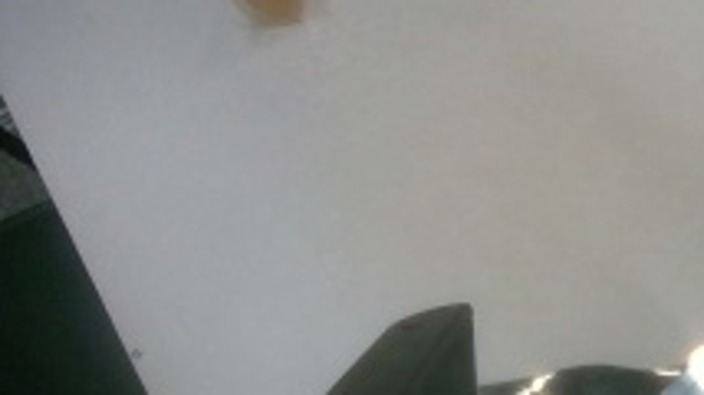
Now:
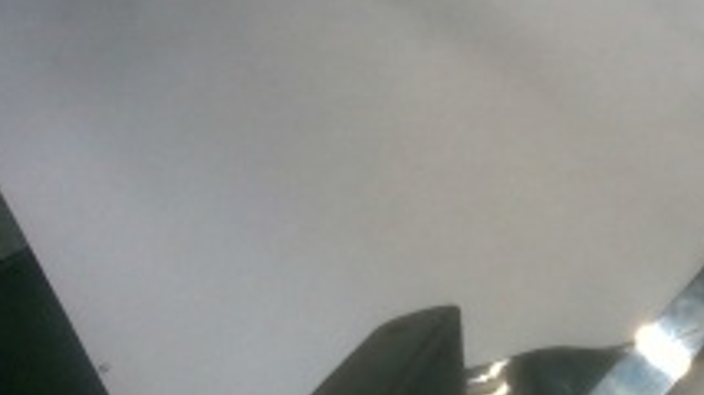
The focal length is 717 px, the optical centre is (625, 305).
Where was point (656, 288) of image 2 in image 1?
out of view
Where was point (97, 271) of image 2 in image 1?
[129, 251]
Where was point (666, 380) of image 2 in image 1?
out of view
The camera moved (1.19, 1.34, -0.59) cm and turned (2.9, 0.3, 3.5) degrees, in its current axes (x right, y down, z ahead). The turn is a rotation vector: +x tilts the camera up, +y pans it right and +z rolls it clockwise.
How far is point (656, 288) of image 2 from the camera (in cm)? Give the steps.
In image 1: out of view, so can't triangulate
Depth ≈ 18.9 cm
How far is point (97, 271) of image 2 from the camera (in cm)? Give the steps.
In image 1: (129, 251)
Lens distortion: small
With the camera's turn undone = (129, 251) rotated by (-2.9, -0.3, -3.5) degrees = (123, 318)
Parallax in y = 318 − 271 = 47 px
Pixels from centre = 318 − 305 = 13 px
Depth = (focal length × move down − pixels from centre × move ahead) / parallax = (717 × 1.34 − 13 × (-0.59)) / 47 = (960.78 − (-7.67)) / 47 = 968.45 / 47 = 20.6 cm
